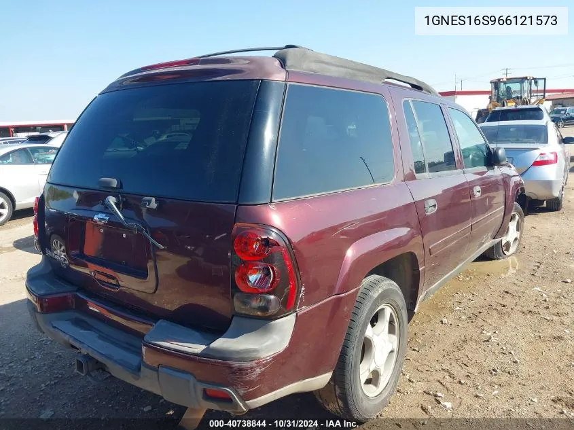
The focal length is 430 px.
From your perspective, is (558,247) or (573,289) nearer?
(573,289)

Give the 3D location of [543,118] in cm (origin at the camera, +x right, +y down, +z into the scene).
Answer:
(531, -200, 895)

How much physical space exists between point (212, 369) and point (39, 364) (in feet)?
7.14

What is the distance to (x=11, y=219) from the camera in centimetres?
911

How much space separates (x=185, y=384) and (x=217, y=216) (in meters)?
0.73

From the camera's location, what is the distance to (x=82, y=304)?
2.50 m

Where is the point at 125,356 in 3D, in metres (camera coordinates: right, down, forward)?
(-0.78, 0.69, 2.09)

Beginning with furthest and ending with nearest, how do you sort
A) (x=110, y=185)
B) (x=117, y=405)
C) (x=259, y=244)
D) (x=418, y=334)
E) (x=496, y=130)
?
1. (x=496, y=130)
2. (x=418, y=334)
3. (x=117, y=405)
4. (x=110, y=185)
5. (x=259, y=244)

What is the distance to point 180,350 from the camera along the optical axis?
186cm

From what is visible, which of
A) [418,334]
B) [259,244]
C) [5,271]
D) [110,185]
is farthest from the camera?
[5,271]

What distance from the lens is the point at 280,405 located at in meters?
2.72

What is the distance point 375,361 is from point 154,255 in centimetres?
142

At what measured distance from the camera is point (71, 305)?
2.55m

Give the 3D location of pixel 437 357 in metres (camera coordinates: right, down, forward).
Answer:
(1.12, 1.07, 3.24)

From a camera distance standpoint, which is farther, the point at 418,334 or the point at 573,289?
the point at 573,289

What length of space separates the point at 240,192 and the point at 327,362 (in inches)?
37.2

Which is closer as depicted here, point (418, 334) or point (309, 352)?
point (309, 352)

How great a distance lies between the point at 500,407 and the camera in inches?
104

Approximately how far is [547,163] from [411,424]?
5.92 meters

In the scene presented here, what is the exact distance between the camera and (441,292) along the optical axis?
14.8ft

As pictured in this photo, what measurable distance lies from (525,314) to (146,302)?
11.1ft

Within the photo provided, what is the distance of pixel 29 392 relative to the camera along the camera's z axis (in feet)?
9.60

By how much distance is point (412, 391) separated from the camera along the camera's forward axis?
2.85 m
